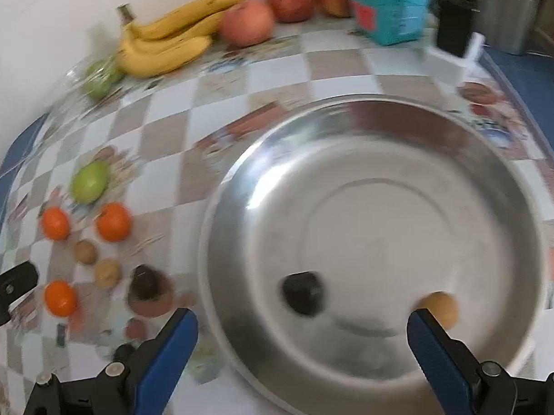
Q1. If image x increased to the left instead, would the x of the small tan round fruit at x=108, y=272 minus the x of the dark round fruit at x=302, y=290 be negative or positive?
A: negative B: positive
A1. B

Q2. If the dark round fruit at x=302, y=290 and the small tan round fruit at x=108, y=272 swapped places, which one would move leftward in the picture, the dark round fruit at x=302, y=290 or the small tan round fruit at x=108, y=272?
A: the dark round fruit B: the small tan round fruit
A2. A

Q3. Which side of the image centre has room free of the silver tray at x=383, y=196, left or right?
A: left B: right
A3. A

